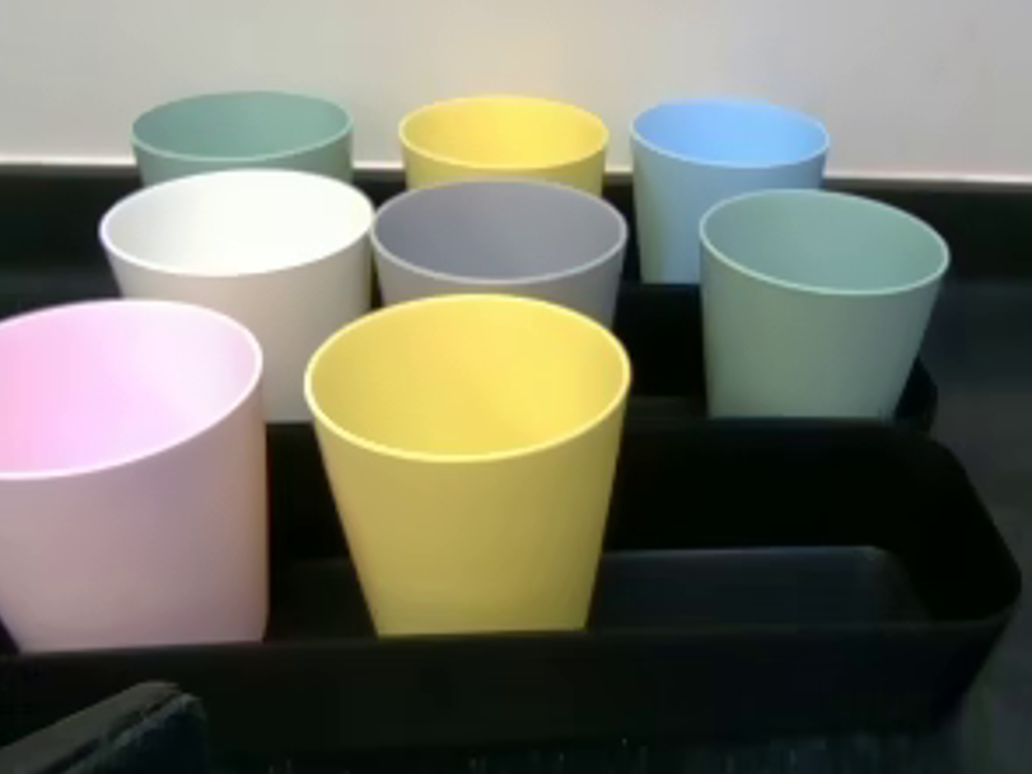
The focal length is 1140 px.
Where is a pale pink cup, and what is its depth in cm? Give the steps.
Location: (78, 415)
Edge pixels: (72, 307), (83, 646)
Size in the image = sqrt((83 - 72)^2 + (646 - 307)^2) = 339 px
Real size: about 8.1 cm
Distance from the camera = focal length * real size / size in the image = 1140 * 8.1 / 339 = 27.2 cm
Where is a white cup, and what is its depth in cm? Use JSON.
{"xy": [236, 239], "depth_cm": 35.7}
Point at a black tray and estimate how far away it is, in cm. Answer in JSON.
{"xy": [809, 586], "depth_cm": 33.6}
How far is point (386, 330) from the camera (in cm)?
27.9
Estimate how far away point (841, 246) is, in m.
0.368
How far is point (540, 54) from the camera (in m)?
0.450
